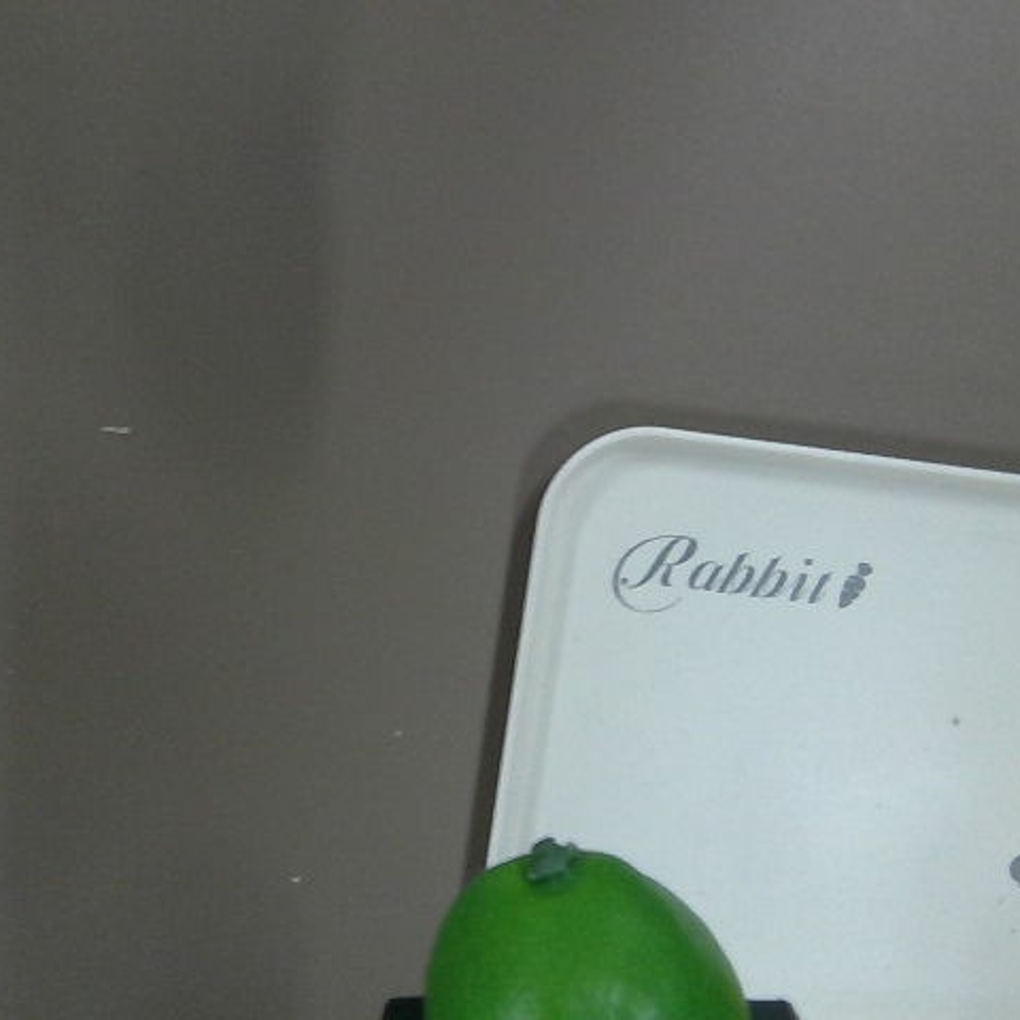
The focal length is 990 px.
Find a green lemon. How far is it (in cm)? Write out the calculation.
Pixel: (564, 933)
Edge pixels: (440, 929), (706, 929)
Apparent size = 706 − 440 = 266 px
Real size ≈ 4.0 cm
Depth = focal length × real size ÷ apparent size = 990 × 4.0 ÷ 266 = 14.9 cm
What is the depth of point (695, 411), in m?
0.328
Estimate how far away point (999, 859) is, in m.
0.354
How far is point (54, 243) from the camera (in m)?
0.307
